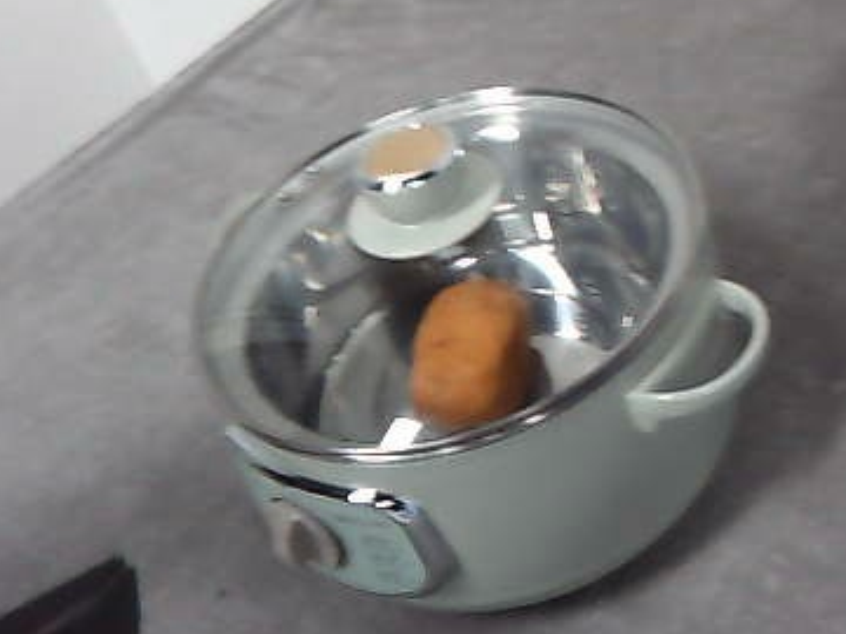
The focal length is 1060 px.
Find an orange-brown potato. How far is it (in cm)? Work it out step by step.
Location: (473, 355)
Endpoints: (414, 354), (532, 354)
Apparent size = 532 - 414 = 118 px
Real size ≈ 5.7 cm
Depth = focal length * real size / apparent size = 1060 * 5.7 / 118 = 51.2 cm
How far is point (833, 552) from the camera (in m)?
0.479
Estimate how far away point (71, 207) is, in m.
0.859
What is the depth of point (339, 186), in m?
0.537
